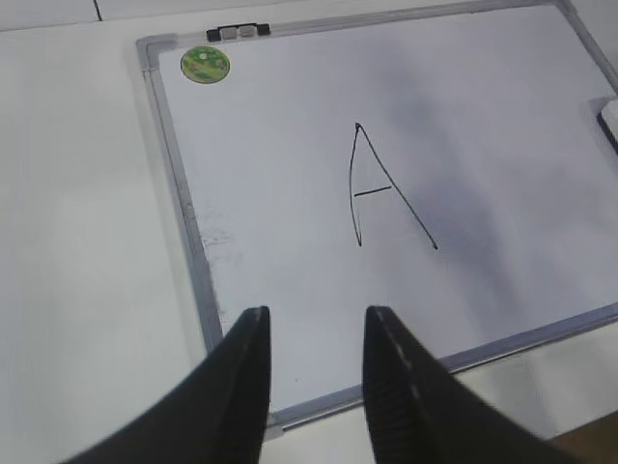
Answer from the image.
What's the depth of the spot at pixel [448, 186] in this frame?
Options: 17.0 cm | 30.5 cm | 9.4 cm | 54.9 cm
54.9 cm
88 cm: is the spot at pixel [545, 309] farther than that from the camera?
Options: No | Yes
No
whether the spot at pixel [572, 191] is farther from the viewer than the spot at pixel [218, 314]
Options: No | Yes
Yes
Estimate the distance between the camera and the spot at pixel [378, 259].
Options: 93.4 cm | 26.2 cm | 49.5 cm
49.5 cm
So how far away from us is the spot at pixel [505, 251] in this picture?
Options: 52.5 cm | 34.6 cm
52.5 cm
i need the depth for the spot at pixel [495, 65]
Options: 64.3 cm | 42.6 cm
64.3 cm
